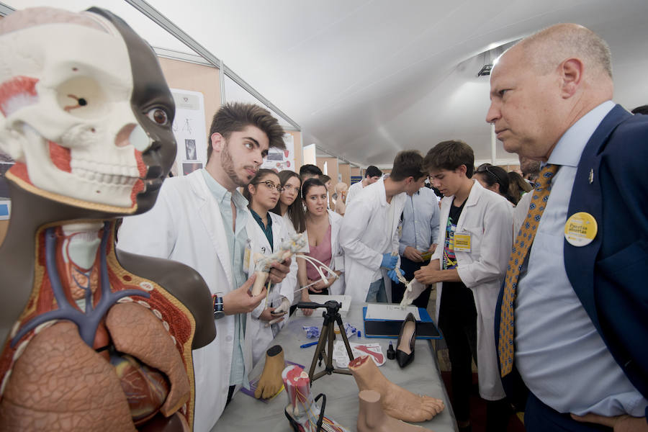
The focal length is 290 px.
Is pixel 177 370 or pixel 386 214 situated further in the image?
pixel 386 214

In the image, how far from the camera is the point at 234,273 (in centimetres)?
117

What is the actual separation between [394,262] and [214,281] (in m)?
1.63

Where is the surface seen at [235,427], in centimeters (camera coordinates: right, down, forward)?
(-30, 70, 96)

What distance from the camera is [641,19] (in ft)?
17.9

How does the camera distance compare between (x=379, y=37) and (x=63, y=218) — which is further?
(x=379, y=37)

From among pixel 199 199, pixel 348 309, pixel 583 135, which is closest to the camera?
pixel 583 135

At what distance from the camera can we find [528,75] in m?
0.92

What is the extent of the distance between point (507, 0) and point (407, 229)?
12.2 feet

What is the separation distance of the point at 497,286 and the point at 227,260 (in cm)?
160

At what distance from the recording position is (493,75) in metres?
1.03

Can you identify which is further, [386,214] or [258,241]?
[386,214]

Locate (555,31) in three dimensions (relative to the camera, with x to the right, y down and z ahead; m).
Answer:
(0.72, -0.58, 0.90)

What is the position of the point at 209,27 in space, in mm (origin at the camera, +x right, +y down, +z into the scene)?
(-799, -1318, 2020)

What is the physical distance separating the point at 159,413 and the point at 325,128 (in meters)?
6.65

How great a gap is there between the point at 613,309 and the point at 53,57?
3.90 feet

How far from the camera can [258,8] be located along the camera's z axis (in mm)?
2248

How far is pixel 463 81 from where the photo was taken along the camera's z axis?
804 cm

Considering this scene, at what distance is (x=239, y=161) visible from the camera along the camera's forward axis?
1189 mm

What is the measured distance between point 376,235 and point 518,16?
4932 mm

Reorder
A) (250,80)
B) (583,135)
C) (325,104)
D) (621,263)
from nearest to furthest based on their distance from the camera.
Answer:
(621,263) < (583,135) < (250,80) < (325,104)

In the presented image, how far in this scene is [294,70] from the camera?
3.52m

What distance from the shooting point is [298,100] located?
14.1 feet
